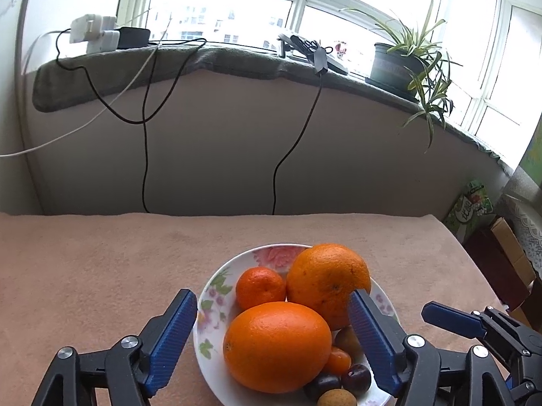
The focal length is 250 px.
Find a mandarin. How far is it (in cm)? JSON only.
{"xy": [260, 287], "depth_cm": 18.3}
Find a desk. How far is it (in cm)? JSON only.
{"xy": [98, 261], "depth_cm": 20.5}
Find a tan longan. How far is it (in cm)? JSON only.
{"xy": [337, 405], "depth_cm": 12.2}
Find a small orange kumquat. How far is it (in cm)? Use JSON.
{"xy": [338, 362], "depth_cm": 16.4}
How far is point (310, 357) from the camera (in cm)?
13.5
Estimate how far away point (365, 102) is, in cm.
38.6
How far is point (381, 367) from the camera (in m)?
0.071
